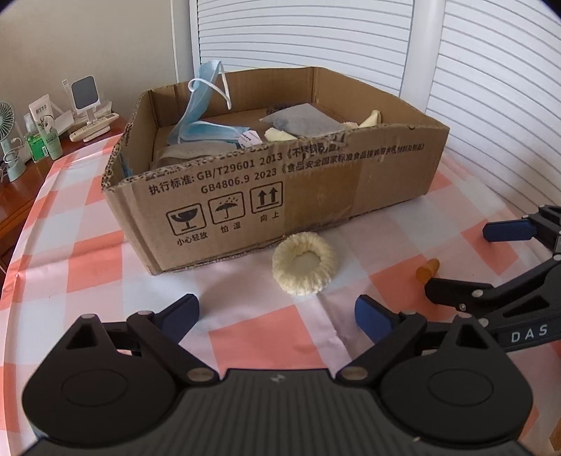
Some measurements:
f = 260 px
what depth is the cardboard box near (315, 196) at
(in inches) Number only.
6.6
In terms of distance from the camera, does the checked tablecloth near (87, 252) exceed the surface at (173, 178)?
yep
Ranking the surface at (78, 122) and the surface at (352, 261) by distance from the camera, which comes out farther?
surface at (78, 122)
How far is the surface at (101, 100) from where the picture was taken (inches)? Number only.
24.7
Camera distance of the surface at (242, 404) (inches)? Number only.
1.9
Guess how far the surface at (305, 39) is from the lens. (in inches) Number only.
17.8
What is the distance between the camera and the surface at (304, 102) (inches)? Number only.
14.3
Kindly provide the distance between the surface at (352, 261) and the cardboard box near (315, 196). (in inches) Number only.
2.1
